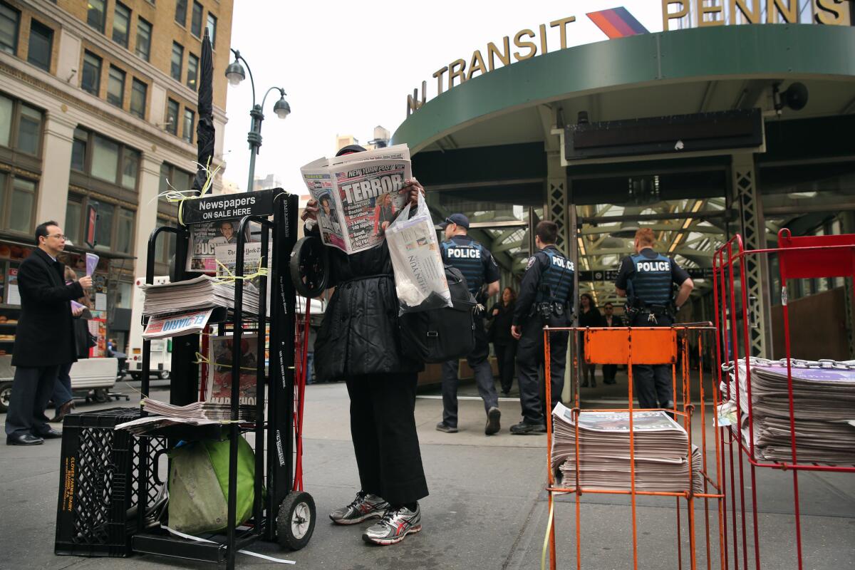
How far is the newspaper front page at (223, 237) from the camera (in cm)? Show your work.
Edge pixels: (188, 242), (259, 242)
True size: about 35.0 cm
Size in the image = 259 - 188 = 71 px
Focal length: about 570 px
Distance = focal length * true size / size in the image = 570 * 35.0 / 71 = 281.0 cm
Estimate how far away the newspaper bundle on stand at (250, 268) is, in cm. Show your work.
Edge pixels: (247, 242), (247, 312)
True size: about 33.2 cm
Size in the image = 312 - 242 = 70 px
Distance = focal length * true size / size in the image = 570 * 33.2 / 70 = 270.3 cm
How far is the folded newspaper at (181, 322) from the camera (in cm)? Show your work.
Edge pixels: (144, 329), (208, 321)
True size: about 27.3 cm
Size in the image = sqrt((208 - 144)^2 + (329 - 321)^2) = 64 px
Distance = focal length * true size / size in the image = 570 * 27.3 / 64 = 243.1 cm
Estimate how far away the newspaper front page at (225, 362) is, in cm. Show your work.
Edge pixels: (228, 335), (228, 404)
True size: about 32.2 cm
Size in the image = 404 - 335 = 69 px
Distance = focal length * true size / size in the image = 570 * 32.2 / 69 = 266.0 cm
